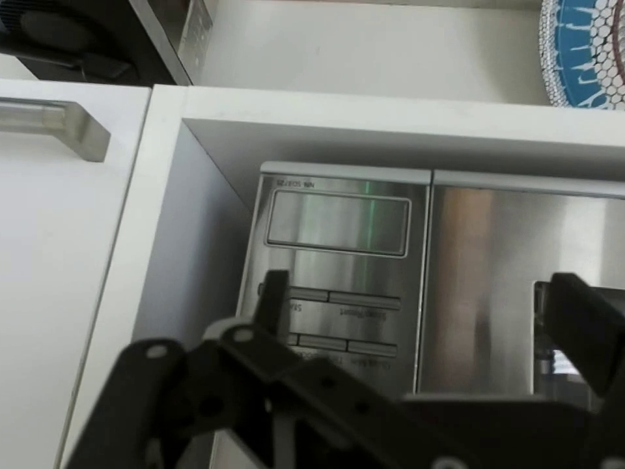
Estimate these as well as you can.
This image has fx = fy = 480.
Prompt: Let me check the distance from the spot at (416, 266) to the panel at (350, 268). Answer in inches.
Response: About 1.2 in, straight-line.

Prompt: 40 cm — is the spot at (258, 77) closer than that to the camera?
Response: no

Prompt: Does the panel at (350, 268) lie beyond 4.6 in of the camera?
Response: yes

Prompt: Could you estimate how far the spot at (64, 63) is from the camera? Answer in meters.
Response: The spot at (64, 63) sits about 0.530 m away.

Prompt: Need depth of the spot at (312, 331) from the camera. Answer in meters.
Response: It's 0.221 m away.

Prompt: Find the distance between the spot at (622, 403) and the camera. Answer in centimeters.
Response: 8.4 cm from the camera.

